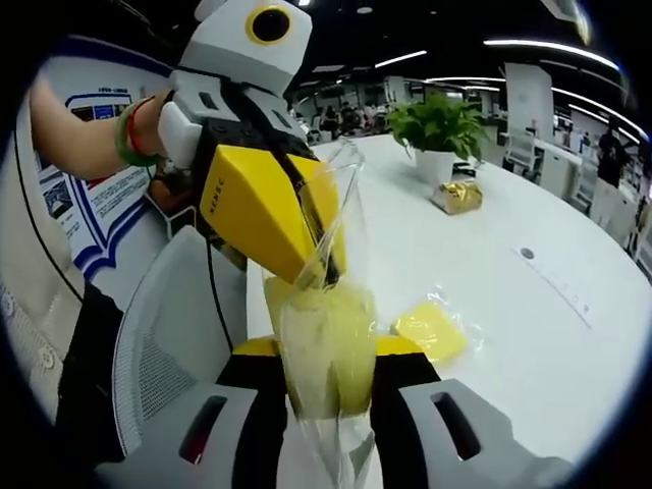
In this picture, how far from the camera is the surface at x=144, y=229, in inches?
53.4 in

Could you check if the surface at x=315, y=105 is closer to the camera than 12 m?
Yes

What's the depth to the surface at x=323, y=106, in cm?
481.3 cm

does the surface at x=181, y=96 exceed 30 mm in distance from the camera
Yes

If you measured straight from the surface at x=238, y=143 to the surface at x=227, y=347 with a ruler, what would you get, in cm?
34.8 cm

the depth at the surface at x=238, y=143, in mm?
62 mm

